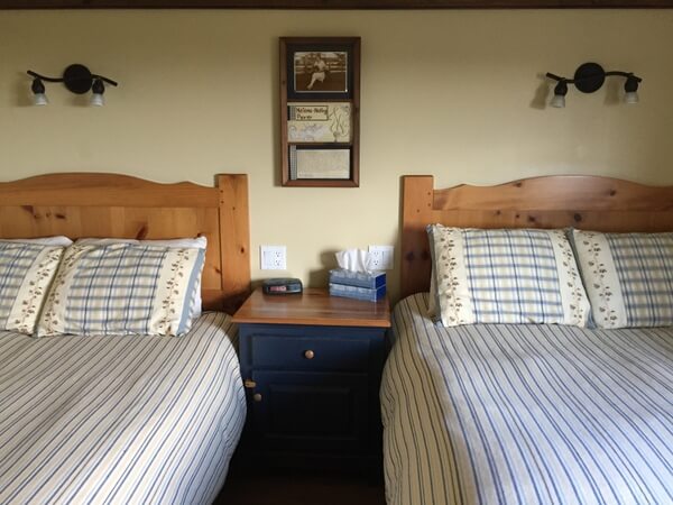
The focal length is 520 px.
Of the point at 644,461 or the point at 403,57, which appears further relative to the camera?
the point at 403,57

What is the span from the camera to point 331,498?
6.55 ft

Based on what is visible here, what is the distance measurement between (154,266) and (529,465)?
4.80ft

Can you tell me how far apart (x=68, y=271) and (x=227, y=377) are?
0.73m

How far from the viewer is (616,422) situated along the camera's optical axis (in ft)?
4.01

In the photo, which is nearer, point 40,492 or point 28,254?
point 40,492

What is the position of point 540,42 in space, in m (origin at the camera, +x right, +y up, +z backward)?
(0.82, 0.84, -2.09)

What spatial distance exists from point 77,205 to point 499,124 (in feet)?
6.02

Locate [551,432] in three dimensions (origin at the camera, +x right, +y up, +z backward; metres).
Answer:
(0.48, -0.40, -1.17)

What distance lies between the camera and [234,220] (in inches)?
88.7

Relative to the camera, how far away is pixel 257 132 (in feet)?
7.20

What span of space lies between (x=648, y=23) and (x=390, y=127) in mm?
1090

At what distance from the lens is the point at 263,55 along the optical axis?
214 cm

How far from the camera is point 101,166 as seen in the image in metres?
2.26

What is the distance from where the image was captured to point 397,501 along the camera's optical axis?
1.29m

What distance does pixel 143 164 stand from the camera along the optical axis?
7.37 feet

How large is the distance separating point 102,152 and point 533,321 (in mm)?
1882

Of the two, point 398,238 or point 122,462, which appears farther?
point 398,238

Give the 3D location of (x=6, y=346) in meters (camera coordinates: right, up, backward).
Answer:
(-1.13, -0.32, -1.78)

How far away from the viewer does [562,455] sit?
1087 mm

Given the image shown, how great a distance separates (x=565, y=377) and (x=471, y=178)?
1.00m
